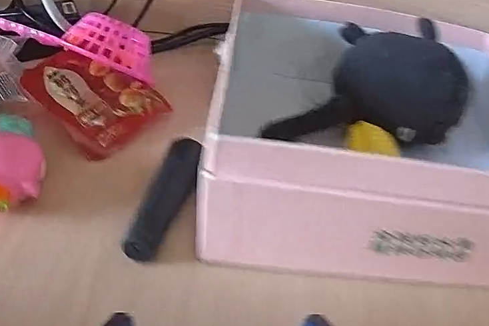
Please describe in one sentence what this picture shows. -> The picture shows a light-coloured tabletop with several items on it, including an open pink box on the right and a red packet and a bright pink basket on the left.
What's the length of the vector from the red snack packet @ <96, 104> to the black plush @ <402, 91>? -> 0.185 meters
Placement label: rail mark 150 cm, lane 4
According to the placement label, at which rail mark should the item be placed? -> At 150 cm
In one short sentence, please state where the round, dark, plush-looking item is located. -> The round, dark, plush-looking item is in the open pink box.
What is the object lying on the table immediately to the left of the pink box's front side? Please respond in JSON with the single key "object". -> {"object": "black cylinder"}
